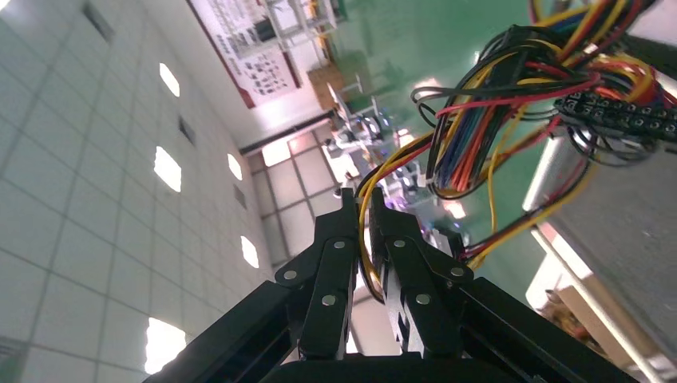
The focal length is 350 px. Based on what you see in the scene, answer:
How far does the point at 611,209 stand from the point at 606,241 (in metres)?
0.12

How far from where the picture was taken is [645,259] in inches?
35.47

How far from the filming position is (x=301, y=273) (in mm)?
109

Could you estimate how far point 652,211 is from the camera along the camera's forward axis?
32.40 inches

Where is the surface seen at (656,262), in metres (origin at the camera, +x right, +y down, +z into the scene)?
(0.800, 0.168, 0.868)

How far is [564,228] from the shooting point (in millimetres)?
1210

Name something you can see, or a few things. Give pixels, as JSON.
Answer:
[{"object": "power supply", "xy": [511, 88]}]

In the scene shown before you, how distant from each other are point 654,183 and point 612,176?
11.4 cm

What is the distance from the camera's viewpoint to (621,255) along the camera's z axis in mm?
981

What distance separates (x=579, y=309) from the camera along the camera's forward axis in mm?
1126

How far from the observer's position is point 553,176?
1.10 meters

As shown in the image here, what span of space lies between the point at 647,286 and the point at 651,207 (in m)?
0.26

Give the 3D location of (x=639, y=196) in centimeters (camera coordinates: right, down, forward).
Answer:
(73.5, 0.2, 84.4)

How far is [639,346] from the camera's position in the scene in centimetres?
99.5

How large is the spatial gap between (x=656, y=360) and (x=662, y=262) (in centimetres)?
33.1
